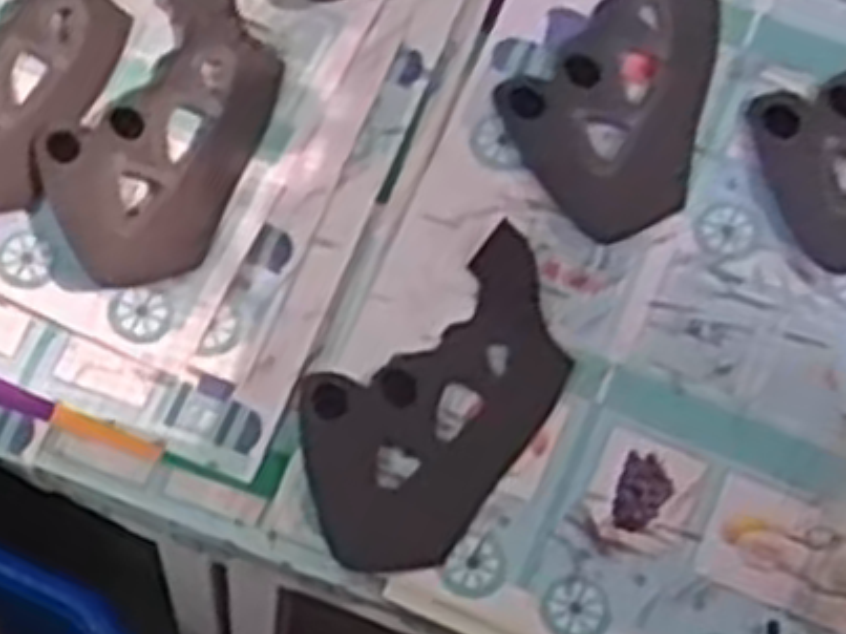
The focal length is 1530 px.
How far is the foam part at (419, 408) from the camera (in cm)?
90.8
